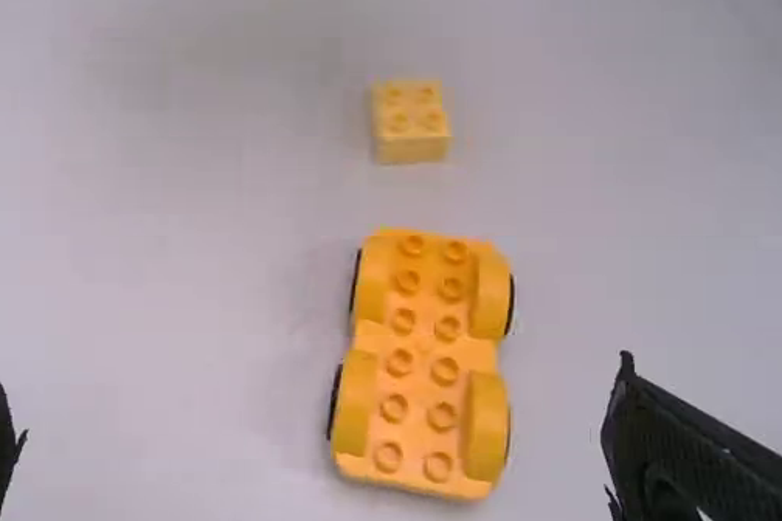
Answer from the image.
1. Where does the yellow rectangular plastic brick at (411, 132) sit, left or right, with respect to the gripper? Use a full sentence.
The side of the gripper that the yellow rectangular plastic brick at (411, 132) is on is the right.
